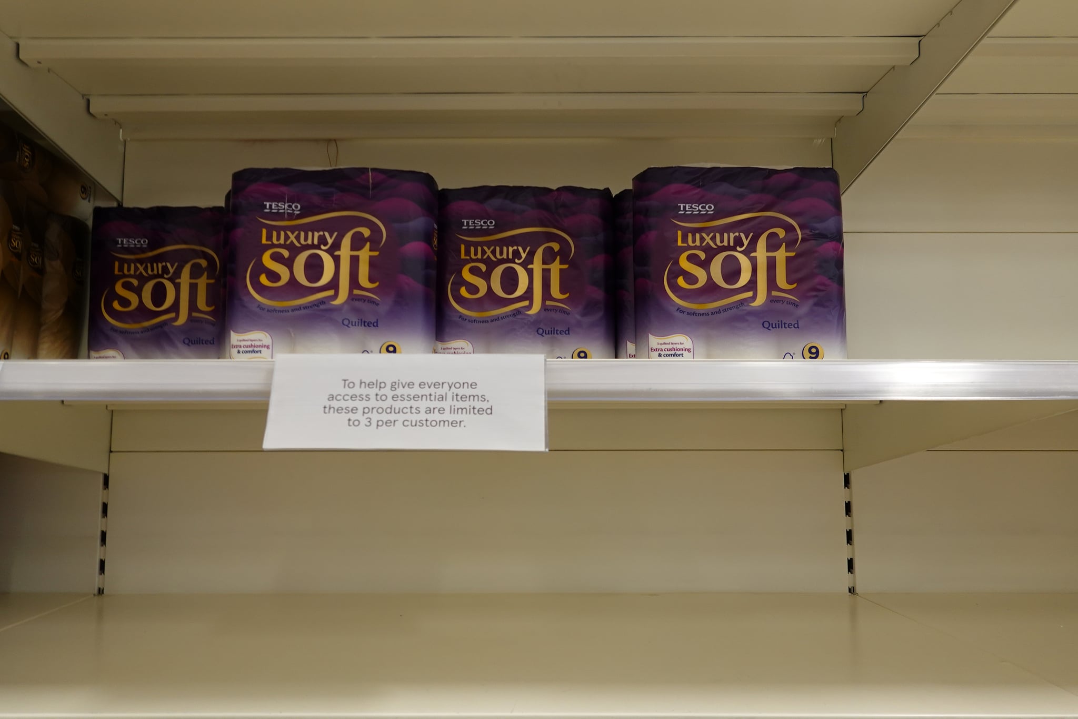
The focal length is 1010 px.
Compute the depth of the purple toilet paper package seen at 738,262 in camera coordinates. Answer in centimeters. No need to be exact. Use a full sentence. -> The purple toilet paper package seen at 738,262 appears at a camera distance of 134 centimeters.
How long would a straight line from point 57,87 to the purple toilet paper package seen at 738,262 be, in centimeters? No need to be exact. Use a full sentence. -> A straight line from point 57,87 to the purple toilet paper package seen at 738,262 would be 108 centimeters long.
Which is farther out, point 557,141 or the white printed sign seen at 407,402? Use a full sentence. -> Comparing the white printed sign seen at 407,402 and point 557,141, the more distant object is point 557,141.
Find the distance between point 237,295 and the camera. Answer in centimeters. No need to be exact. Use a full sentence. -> The z-distance from the camera to point 237,295 is 131 centimeters.
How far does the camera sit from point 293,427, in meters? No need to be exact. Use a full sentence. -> From where the picture was taken, point 293,427 is about 1.13 meters away.
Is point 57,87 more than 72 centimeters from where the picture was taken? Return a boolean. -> True
